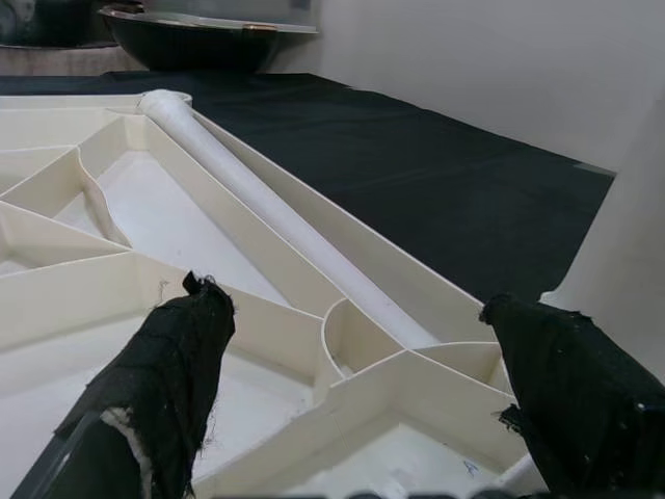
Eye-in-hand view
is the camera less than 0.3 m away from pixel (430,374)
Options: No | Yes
Yes
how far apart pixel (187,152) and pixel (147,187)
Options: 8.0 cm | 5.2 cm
5.2 cm
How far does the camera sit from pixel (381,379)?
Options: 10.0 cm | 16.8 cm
16.8 cm
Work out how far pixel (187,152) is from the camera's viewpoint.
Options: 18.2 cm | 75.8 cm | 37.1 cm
37.1 cm
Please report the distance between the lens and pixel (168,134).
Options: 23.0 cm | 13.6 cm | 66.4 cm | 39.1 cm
39.1 cm
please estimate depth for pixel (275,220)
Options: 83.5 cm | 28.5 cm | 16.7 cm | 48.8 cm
28.5 cm
